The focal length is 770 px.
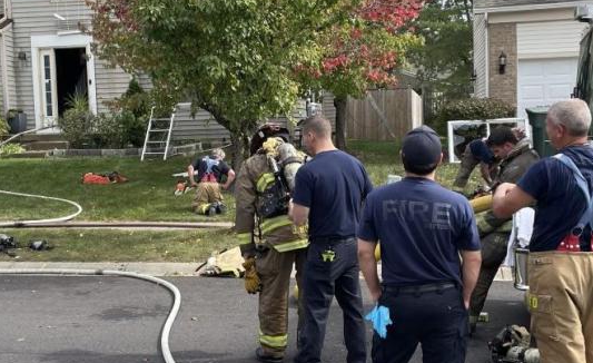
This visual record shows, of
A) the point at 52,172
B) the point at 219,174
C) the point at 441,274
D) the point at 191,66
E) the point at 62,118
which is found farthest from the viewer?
the point at 62,118

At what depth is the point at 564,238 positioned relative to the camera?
13.6 ft

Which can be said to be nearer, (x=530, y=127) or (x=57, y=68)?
(x=530, y=127)

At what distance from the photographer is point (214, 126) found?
19887 mm

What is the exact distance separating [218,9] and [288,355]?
188 inches

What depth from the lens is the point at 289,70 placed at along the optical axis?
10.1 m

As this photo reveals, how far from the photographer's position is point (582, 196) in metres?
4.09

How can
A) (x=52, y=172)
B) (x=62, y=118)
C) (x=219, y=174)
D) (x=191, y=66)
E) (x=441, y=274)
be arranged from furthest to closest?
(x=62, y=118) > (x=52, y=172) > (x=219, y=174) > (x=191, y=66) > (x=441, y=274)

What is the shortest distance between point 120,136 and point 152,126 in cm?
87

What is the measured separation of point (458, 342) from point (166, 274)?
16.3 ft

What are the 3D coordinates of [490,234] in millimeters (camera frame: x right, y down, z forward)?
(1498, 406, 6191)

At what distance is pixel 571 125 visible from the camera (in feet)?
13.8

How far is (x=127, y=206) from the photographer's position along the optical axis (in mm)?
12222

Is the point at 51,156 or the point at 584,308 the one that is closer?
the point at 584,308

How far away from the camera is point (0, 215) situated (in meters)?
11.6

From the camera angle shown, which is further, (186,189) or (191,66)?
(186,189)

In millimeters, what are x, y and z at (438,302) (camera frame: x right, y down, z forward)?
(692, 589, 3890)

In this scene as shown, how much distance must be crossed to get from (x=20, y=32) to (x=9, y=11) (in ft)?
2.04

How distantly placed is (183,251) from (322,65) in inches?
172

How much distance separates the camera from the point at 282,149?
555cm

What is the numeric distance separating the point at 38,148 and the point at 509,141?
47.9ft

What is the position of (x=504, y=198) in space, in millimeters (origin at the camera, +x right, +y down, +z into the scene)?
(1100, 88, 4226)

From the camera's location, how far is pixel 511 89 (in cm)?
1944
